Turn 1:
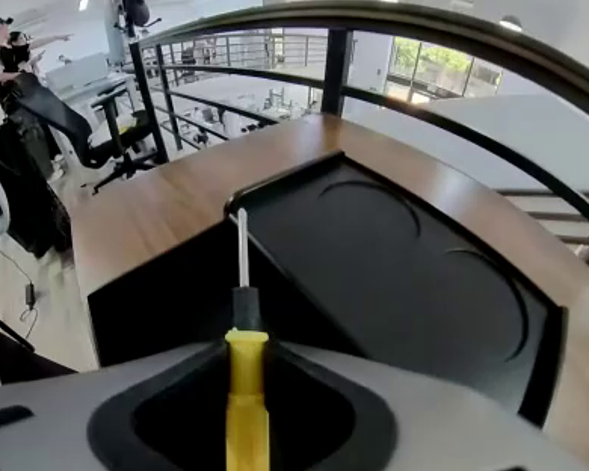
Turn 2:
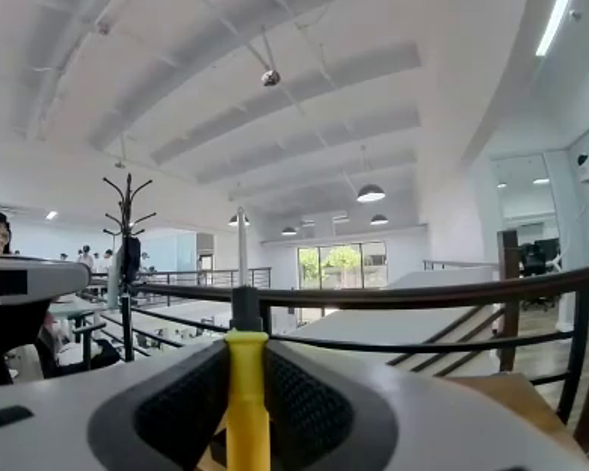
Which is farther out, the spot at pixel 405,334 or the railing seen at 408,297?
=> spot at pixel 405,334
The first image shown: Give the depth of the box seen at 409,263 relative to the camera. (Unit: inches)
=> 6.1
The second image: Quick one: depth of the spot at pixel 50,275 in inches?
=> 4.3
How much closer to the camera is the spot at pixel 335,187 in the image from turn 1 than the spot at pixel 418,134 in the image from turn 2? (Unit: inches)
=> 173.2
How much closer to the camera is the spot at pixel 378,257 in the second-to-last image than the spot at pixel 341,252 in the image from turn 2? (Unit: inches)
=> 264.0
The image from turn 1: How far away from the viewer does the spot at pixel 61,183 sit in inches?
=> 62.5
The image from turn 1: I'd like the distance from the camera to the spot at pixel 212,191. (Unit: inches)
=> 12.0
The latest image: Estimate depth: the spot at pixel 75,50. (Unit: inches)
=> 52.4
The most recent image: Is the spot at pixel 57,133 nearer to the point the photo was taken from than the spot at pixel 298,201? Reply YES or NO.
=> YES.
